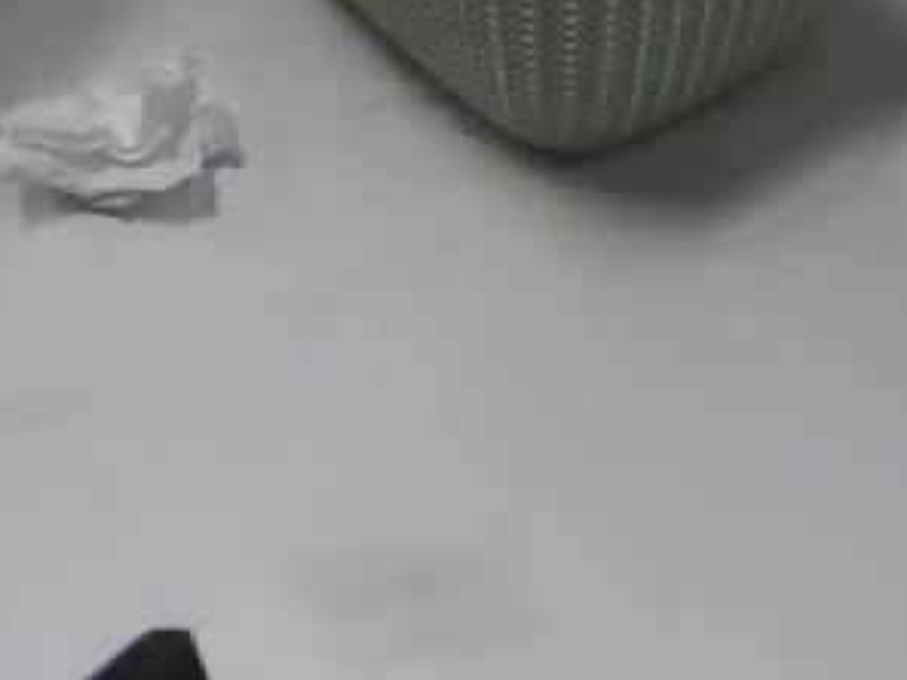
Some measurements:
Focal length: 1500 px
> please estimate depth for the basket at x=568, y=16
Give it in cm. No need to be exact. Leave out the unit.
38
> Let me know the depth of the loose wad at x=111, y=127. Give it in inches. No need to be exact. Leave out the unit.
17
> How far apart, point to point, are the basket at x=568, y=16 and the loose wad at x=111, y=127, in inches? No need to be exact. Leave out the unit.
5
